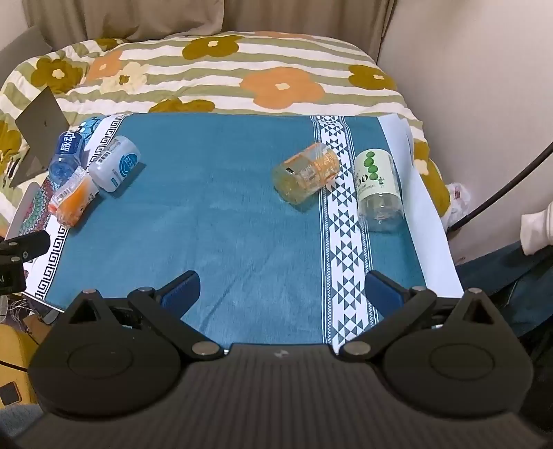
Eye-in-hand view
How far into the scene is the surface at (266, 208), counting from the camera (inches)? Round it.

around 14 in

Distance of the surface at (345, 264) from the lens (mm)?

around 321 mm

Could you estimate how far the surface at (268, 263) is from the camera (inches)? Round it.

around 12 in

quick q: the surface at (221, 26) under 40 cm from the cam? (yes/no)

no

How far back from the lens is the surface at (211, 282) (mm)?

around 296 mm

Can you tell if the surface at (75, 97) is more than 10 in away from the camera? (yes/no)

yes

